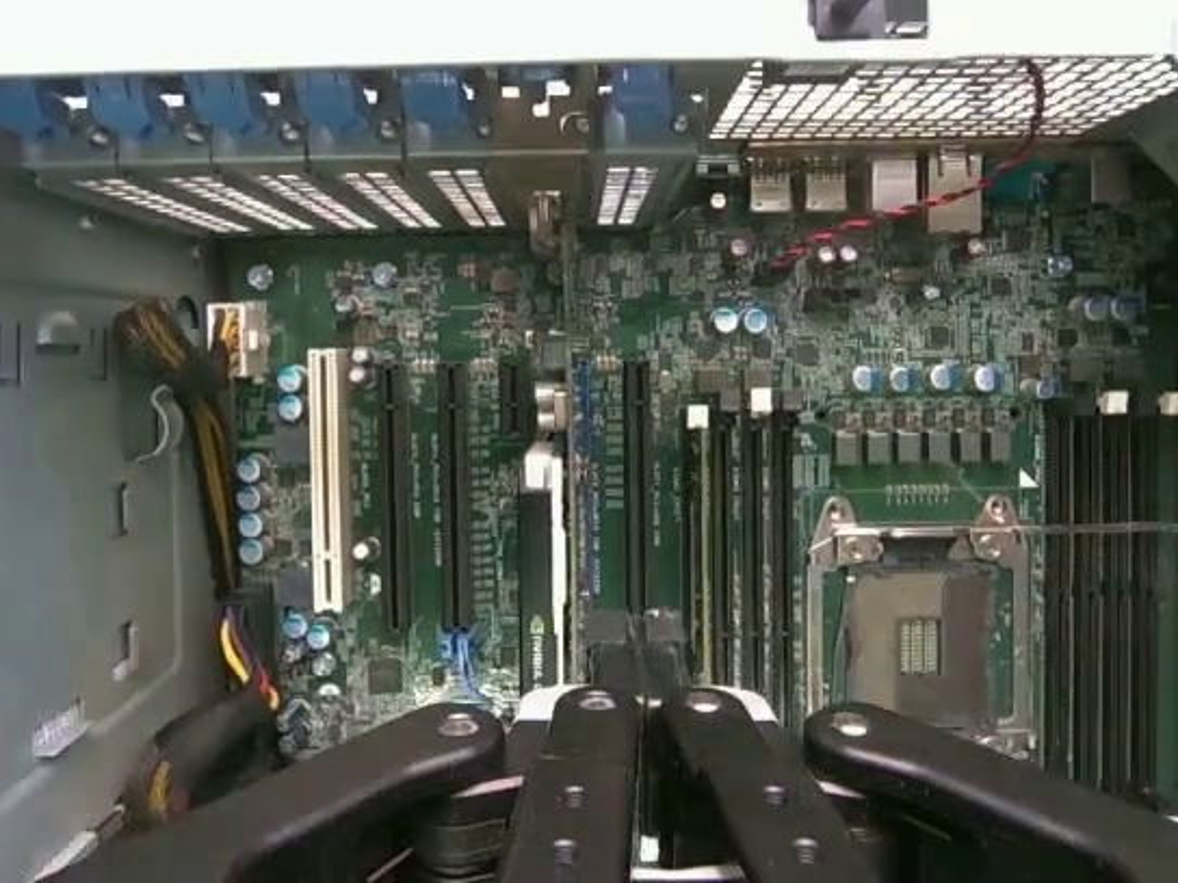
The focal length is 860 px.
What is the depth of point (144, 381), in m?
0.242
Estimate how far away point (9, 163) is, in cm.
17.9
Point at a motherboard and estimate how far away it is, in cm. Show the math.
Location: (715, 427)
Edge pixels: (238, 475), (1072, 461)
Size in pixels = sqrt((1072 - 238)^2 + (475 - 461)^2) = 834 px
Real size: about 27.9 cm
Depth = focal length * real size / size in pixels = 860 * 27.9 / 834 = 28.8 cm
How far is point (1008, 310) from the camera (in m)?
0.289
